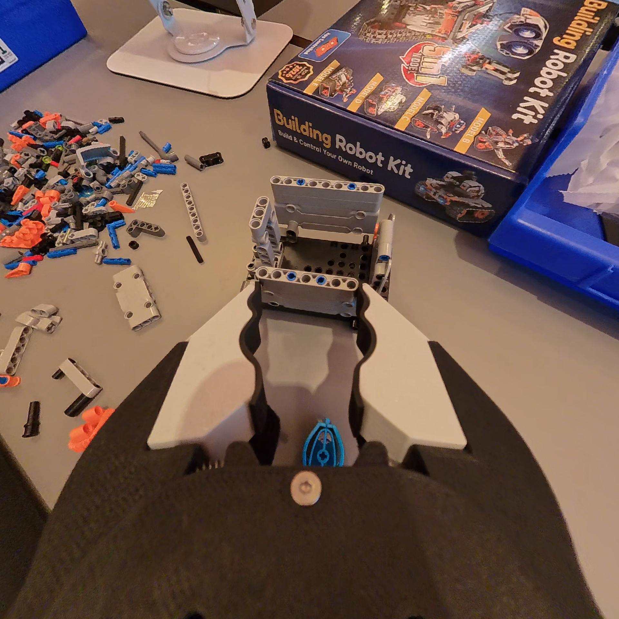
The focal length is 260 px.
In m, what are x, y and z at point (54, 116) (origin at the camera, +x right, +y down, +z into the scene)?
(-0.308, -0.232, 0.313)

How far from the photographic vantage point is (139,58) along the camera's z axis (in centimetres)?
35.7

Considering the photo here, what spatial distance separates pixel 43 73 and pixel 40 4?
0.248 feet

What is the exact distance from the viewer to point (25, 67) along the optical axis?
0.359 m

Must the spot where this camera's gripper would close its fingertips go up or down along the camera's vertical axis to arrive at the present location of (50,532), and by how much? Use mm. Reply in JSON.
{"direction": "down", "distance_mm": 55}

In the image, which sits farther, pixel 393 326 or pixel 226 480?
pixel 393 326

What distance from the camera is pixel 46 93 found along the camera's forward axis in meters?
0.347

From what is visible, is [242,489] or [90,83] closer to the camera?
[242,489]

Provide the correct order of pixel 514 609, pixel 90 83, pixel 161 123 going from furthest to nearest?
1. pixel 90 83
2. pixel 161 123
3. pixel 514 609

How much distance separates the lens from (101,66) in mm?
362

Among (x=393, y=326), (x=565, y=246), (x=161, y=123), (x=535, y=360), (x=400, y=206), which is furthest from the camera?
(x=161, y=123)

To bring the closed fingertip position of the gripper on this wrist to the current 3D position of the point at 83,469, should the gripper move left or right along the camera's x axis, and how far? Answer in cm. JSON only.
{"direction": "left", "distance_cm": 4.9}

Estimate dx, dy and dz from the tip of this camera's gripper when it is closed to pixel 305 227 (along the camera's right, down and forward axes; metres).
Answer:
(-0.003, -0.045, 0.036)

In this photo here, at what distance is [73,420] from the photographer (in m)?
0.188

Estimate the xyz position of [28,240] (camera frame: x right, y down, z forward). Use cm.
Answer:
(-26.3, -6.4, 24.3)

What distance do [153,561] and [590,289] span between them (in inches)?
9.83

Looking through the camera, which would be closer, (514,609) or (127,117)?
(514,609)

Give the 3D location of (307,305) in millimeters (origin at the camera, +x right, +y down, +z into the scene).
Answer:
(-1, -2, 169)

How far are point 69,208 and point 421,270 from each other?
34.6 cm

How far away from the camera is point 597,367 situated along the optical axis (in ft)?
0.587

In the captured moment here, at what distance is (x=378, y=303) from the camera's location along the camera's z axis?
0.373 feet

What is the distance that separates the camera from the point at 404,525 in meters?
0.045

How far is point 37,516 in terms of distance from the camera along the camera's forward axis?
16.1 cm

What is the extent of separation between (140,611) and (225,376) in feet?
0.153

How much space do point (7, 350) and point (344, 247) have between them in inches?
10.79

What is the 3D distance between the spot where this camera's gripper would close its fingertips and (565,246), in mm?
159

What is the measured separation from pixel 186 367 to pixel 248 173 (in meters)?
0.250
